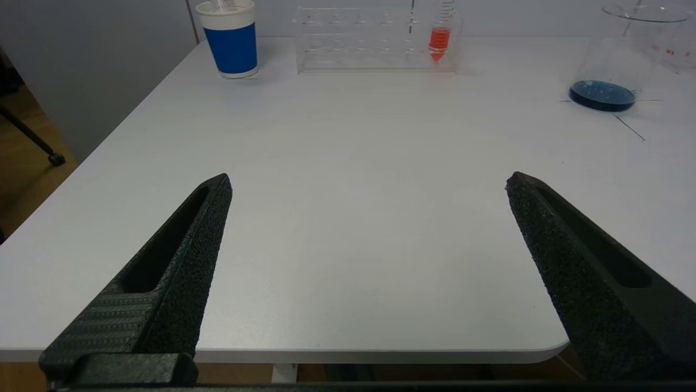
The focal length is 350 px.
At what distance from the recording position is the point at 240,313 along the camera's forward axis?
0.748 feet

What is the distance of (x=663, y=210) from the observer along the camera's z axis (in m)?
0.30

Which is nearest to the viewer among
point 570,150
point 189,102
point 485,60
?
point 570,150

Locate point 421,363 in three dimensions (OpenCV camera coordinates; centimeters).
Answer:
(4.7, 10.4, 21.4)

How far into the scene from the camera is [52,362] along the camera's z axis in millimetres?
60

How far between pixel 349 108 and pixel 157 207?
24.7cm

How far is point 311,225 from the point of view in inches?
11.27

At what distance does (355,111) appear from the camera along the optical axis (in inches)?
17.07

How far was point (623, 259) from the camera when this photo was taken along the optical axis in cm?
7.9

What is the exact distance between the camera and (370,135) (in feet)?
1.28

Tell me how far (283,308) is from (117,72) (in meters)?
0.77

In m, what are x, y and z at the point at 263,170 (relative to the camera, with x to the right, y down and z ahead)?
(-0.079, -0.022, 0.342)

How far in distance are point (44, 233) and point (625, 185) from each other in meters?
0.51

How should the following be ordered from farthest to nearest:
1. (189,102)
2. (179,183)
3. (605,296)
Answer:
(189,102) > (179,183) > (605,296)

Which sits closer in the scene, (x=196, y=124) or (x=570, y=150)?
(x=570, y=150)

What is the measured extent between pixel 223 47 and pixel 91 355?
49.8cm

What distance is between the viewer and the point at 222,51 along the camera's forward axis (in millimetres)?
489

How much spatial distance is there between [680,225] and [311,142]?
0.33 meters

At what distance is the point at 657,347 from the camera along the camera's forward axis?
61 millimetres

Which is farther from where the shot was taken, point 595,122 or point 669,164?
point 595,122

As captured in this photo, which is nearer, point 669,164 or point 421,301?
point 421,301

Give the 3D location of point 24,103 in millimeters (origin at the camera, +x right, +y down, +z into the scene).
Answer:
(-2046, -577, 2224)

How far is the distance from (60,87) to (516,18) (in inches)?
38.70
